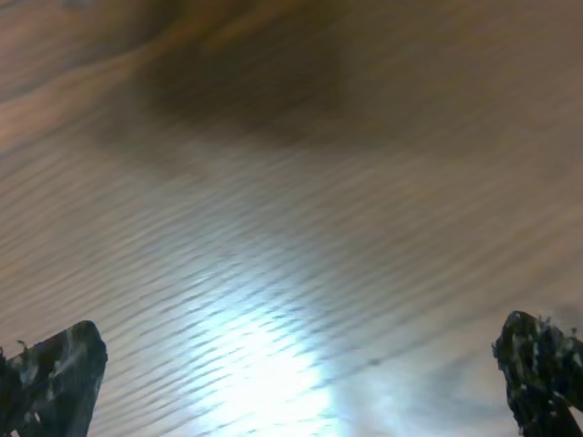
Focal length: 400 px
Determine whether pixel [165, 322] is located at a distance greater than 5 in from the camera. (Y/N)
Y
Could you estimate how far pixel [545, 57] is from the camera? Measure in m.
Roughly 0.172 m from the viewpoint.
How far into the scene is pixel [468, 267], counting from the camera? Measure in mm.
It's roughly 186 mm from the lens.
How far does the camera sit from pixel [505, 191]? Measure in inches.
The camera is 7.1 in from pixel [505, 191].
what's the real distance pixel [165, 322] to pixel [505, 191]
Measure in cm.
16.8 cm
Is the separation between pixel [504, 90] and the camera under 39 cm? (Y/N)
Y
